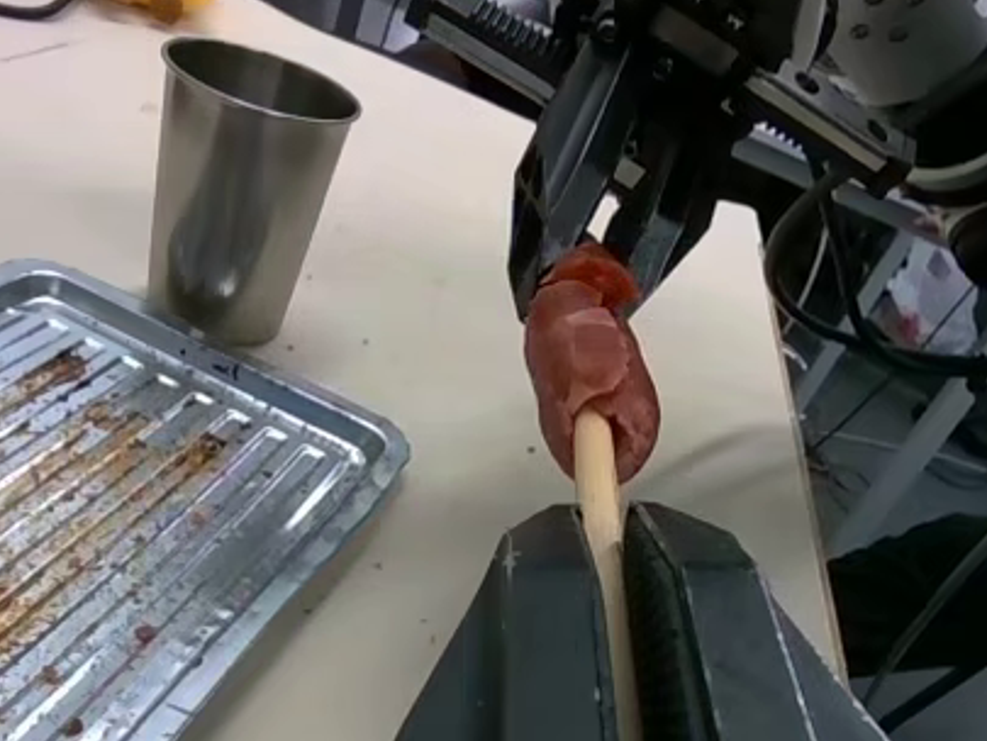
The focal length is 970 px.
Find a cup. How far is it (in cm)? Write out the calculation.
Location: (257, 125)
Edge pixels: (159, 166), (314, 223)
Apparent size = √((314 - 159)² + (223 - 166)²) = 165 px
Actual size ≈ 5.0 cm
Depth = focal length · actual size / apparent size = 970 · 5.0 / 165 = 29.4 cm
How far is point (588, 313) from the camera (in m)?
0.150
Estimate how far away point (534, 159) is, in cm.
19.6
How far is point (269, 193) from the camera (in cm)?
30.4
